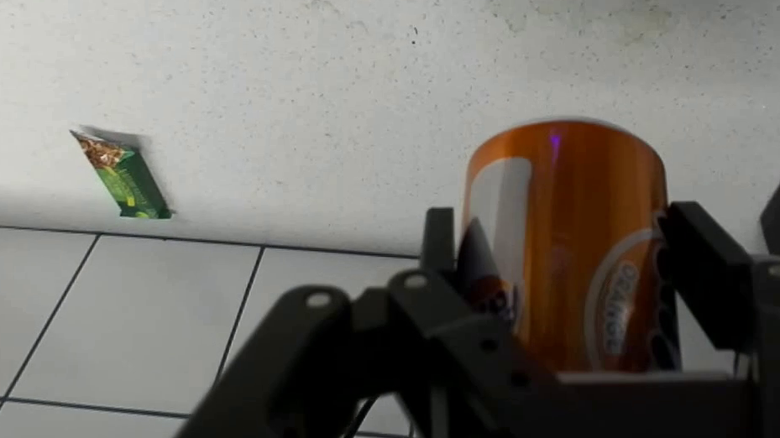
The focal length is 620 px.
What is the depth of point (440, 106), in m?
0.52
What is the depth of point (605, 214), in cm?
14.7
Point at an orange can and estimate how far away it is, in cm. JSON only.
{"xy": [578, 195], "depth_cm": 14.9}
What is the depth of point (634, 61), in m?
0.46
